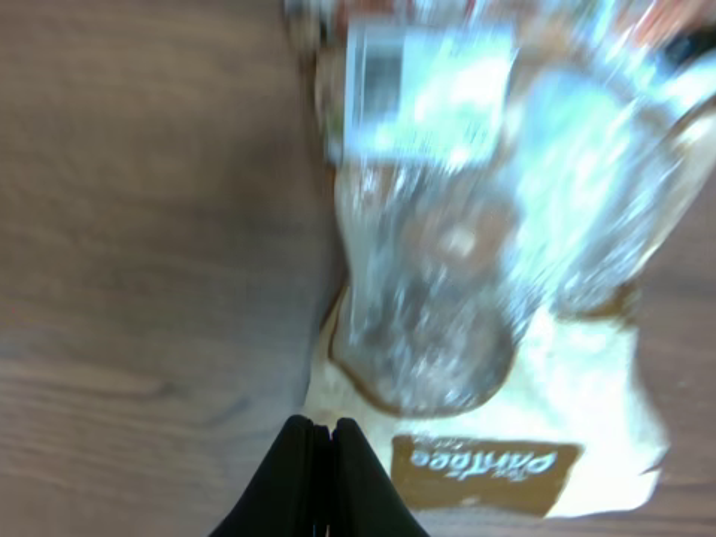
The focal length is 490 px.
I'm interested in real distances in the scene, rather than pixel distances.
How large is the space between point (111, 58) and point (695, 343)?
0.262 meters

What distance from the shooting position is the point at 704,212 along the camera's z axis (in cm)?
19.0

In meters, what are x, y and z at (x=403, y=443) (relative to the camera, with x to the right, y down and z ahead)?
(0.017, 0.067, 0.186)

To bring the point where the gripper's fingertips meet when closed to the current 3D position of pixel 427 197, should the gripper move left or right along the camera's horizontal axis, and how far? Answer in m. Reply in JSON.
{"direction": "right", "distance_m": 0.031}

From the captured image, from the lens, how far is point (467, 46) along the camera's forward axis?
0.481ft

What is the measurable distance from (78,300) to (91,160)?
67 millimetres

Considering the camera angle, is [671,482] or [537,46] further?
[671,482]

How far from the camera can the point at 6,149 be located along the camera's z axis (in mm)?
197

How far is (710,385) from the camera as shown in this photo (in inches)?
8.35

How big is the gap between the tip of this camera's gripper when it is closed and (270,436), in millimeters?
153

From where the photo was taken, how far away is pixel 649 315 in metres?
0.204

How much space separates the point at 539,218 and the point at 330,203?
0.078 metres

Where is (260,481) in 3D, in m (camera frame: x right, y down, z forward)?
(-0.014, 0.030, 0.066)

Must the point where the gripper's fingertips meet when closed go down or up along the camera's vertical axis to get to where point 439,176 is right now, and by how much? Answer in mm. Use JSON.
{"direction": "up", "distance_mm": 64}

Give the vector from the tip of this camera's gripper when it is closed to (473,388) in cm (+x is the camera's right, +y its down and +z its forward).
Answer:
(4.9, 0.9, 8.3)

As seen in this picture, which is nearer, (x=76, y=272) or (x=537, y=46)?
(x=537, y=46)

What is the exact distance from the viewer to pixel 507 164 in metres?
0.163

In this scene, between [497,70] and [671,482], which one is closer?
[497,70]

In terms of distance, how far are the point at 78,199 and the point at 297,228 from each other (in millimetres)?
98

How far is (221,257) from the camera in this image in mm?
207

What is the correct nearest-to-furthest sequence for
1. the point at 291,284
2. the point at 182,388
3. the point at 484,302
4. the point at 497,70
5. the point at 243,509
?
the point at 243,509
the point at 497,70
the point at 484,302
the point at 291,284
the point at 182,388

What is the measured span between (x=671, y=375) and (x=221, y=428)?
20.4 cm

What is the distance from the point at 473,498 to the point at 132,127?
0.673 feet

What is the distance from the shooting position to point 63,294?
0.713 feet

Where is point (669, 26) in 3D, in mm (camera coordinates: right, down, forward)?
(91, -71, 148)

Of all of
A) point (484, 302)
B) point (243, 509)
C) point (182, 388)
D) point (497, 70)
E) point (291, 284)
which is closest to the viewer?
point (243, 509)

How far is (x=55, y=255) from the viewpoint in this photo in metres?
0.211
